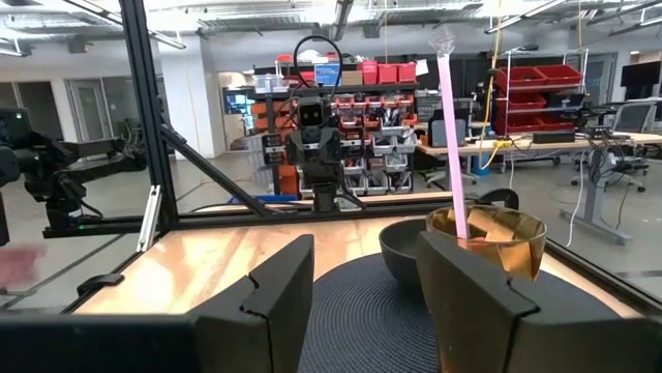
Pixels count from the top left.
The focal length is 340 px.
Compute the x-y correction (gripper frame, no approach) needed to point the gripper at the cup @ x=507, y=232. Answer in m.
right: 0.143, down: 0.084
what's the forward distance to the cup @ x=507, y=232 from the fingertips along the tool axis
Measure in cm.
16.3
